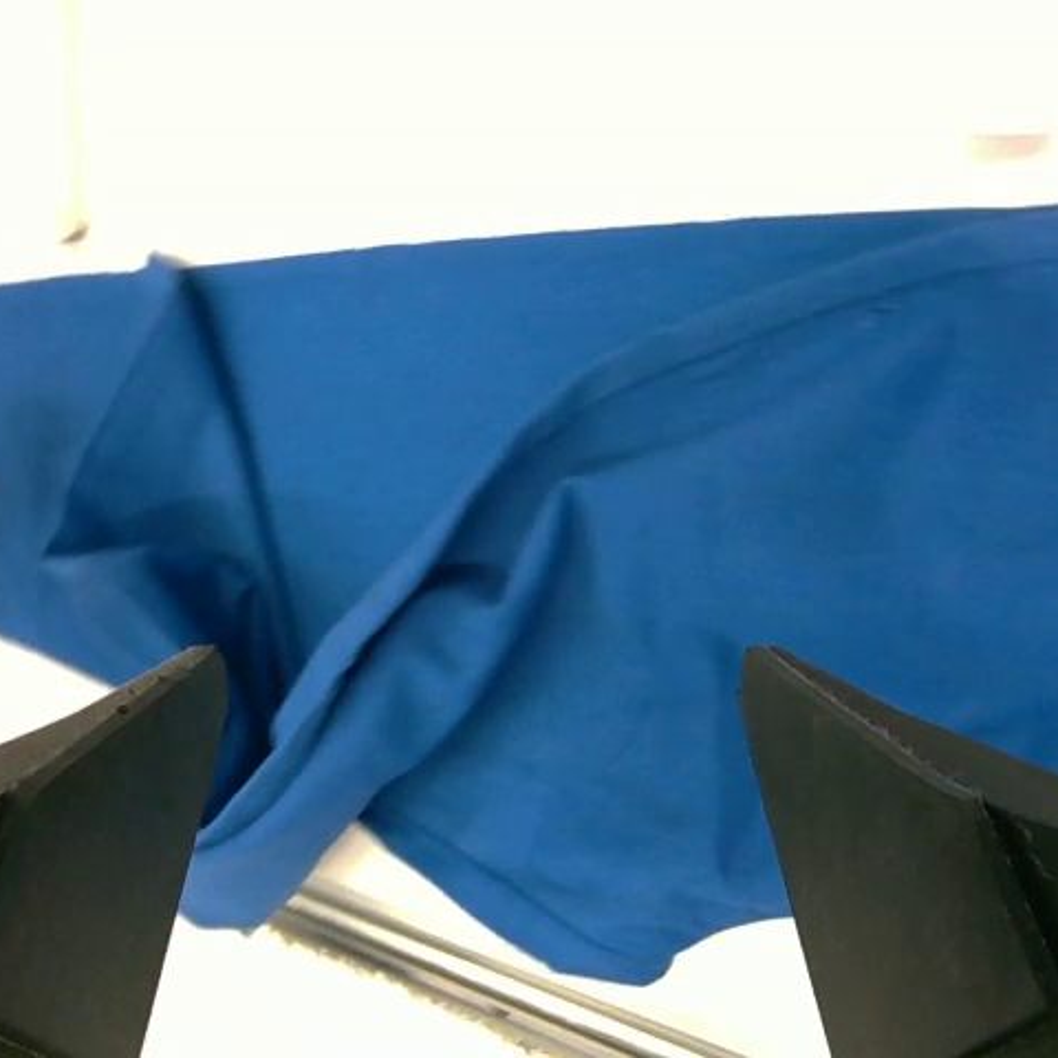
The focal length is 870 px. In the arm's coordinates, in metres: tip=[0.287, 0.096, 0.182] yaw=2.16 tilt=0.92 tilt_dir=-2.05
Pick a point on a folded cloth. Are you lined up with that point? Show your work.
Folded cloth: pixel (768, 441)
Spot straight below the gripper: (764, 565)
Offset right in the image: about 0.001 m
Offset up in the image: about 0.044 m
Image right, in the arm's axes = (cos(yaw), sin(yaw)) = (cos(2.16), sin(2.16)) = (-0.556, 0.831)
Image up, in the arm's axes = (-sin(yaw), cos(yaw)) = (-0.831, -0.556)
Move = offset right * image right + offset up * image up = 0.001 * (-0.556, 0.831) + 0.044 * (-0.831, -0.556) = (-0.037, -0.024) m
Goal = tip + move = (0.287, 0.096) + (-0.037, -0.024) = (0.250, 0.072) m
Distance to move = sqrt((-0.037)^2 + (-0.024)^2) = 0.044 m
Lined up (within 0.02 m)? 0.044 >= 0.02, so no
